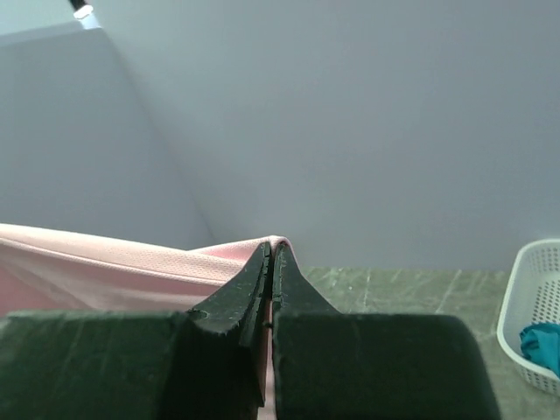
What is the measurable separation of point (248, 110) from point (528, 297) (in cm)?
78.2

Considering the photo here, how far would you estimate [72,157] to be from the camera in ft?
2.913

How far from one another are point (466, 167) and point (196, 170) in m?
0.792

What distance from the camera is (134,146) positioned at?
41.12 inches

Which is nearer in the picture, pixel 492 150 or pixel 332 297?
pixel 492 150

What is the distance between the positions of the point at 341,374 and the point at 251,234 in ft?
3.788

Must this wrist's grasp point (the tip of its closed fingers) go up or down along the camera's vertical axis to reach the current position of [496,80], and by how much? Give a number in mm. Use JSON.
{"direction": "up", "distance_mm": 257}

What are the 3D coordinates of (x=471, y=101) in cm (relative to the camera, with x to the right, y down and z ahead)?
(36.4, -21.2, 67.3)

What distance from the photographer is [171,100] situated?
1018mm

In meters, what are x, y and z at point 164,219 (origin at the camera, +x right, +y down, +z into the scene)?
(-0.400, 0.035, 1.118)

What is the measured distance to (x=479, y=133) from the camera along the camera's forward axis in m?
0.697

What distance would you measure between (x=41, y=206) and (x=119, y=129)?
31.0 centimetres

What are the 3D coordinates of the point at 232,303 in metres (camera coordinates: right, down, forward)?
(-0.013, 0.023, 0.082)

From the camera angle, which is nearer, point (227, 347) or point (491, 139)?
point (227, 347)

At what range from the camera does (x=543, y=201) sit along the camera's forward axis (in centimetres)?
71.2

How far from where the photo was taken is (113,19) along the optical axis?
0.950 metres

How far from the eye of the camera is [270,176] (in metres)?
1.004

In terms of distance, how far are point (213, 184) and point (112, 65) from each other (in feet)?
1.492

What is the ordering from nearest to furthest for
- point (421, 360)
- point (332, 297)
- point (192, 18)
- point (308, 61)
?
point (421, 360) < point (308, 61) < point (192, 18) < point (332, 297)

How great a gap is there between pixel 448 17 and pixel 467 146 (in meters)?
0.256

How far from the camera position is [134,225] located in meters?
1.027

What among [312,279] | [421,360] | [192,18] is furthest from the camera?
[312,279]

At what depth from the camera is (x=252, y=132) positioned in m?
0.949

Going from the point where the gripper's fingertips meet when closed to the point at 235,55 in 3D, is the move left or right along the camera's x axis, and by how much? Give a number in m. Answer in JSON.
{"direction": "left", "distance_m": 0.121}

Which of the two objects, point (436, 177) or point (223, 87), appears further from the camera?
point (223, 87)

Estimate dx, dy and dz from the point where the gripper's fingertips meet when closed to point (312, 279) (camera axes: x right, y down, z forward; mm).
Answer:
(85, 201, 911)

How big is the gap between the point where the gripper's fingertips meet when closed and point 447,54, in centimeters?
66.8
